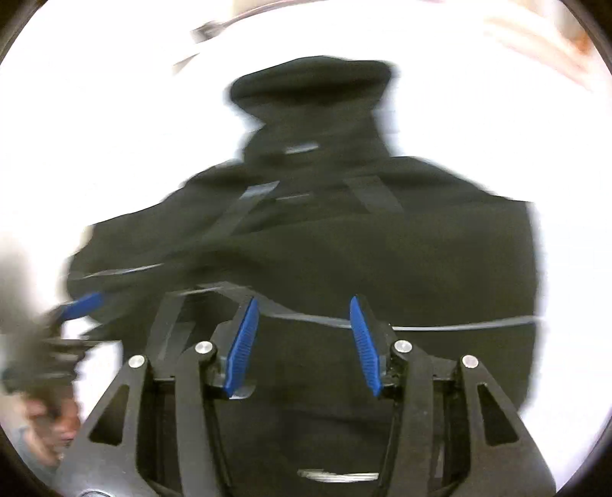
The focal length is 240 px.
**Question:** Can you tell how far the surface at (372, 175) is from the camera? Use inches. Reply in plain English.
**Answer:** About 11.4 in from the camera.

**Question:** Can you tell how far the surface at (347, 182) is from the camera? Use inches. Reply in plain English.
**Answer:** About 11.4 in from the camera.

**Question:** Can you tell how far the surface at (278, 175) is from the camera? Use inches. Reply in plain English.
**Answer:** About 12.2 in from the camera.

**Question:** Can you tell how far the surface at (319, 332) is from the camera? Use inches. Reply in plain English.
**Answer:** About 8.1 in from the camera.

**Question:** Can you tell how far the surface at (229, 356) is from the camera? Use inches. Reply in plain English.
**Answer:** About 3.1 in from the camera.

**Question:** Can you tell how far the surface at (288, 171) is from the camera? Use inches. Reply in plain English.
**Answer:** About 12.1 in from the camera.

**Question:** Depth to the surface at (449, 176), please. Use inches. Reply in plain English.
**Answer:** The camera is 10.5 in from the surface at (449, 176).

